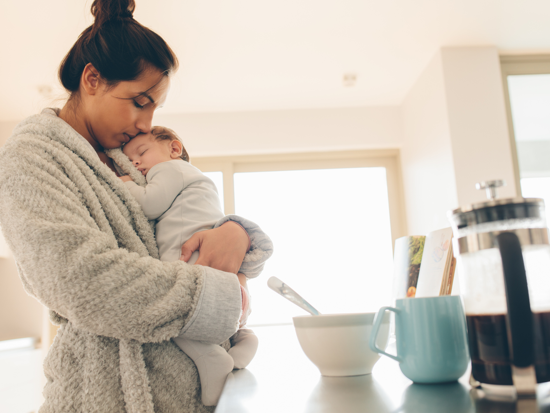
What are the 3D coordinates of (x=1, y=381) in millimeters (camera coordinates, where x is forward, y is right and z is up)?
(2401, -1599, -1022)

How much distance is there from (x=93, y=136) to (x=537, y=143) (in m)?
2.99

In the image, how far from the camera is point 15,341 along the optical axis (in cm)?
269

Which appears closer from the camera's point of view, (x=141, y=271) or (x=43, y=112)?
(x=141, y=271)

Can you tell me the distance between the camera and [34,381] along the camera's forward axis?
111 inches

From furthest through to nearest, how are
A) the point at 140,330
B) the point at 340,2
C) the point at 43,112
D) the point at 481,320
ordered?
the point at 340,2, the point at 43,112, the point at 140,330, the point at 481,320

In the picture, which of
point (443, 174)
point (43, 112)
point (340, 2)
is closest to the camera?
point (43, 112)

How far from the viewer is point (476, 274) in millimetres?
440

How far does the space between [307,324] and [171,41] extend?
240cm

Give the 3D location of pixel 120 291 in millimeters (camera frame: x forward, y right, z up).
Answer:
(553, -209, -115)

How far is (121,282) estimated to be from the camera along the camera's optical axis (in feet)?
1.83

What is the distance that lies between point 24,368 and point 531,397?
3.16 meters

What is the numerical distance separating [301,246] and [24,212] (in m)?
2.98

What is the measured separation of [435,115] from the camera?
2.86m

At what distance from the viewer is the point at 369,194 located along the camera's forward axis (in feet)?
11.9

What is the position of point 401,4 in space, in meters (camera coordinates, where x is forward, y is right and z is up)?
(2.26, 0.70, 1.12)

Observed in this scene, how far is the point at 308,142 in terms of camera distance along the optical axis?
3495 millimetres

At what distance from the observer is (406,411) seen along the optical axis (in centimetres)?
38

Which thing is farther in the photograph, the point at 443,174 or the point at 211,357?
the point at 443,174

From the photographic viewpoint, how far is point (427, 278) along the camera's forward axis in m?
0.89

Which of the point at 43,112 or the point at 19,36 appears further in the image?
the point at 19,36

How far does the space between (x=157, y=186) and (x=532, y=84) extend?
120 inches

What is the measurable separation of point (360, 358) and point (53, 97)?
43.2 inches
